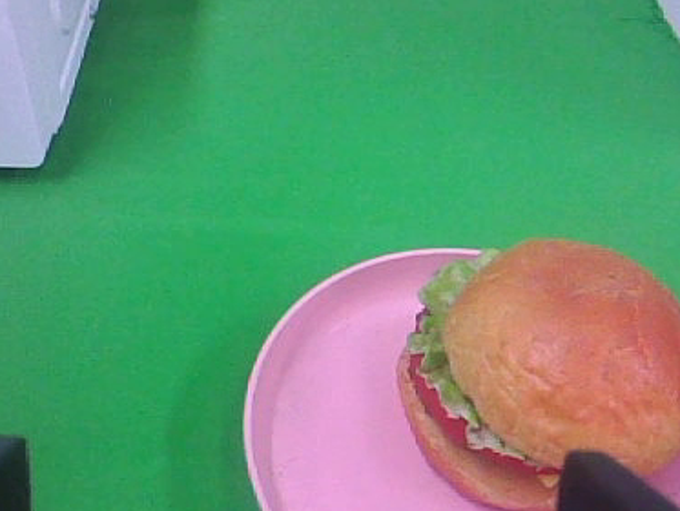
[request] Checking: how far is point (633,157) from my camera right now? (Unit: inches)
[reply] 22.2
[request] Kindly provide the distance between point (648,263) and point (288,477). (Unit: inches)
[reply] 9.3
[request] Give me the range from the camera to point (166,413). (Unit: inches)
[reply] 16.3
